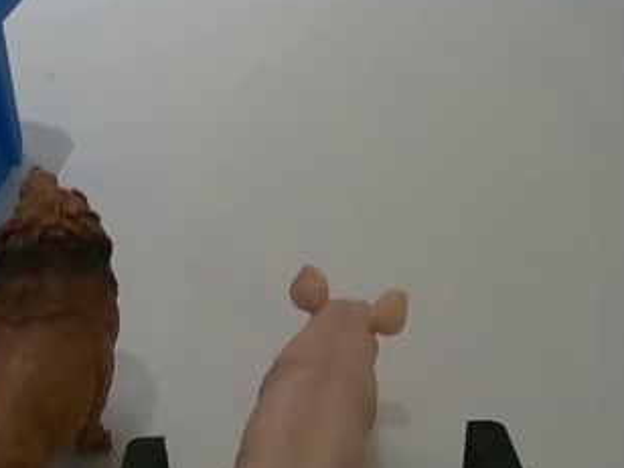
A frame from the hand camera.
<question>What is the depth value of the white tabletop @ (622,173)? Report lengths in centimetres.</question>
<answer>Maybe 33.6 centimetres.</answer>
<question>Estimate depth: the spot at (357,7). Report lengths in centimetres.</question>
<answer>Its depth is about 42.2 centimetres.</answer>
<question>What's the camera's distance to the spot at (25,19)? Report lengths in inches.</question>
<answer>Roughly 15.4 inches.</answer>
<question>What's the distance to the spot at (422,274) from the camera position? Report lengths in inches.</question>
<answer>The depth is 11.1 inches.</answer>
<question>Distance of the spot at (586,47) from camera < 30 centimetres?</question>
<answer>no</answer>
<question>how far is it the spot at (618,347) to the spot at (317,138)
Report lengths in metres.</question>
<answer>Approximately 0.145 metres.</answer>
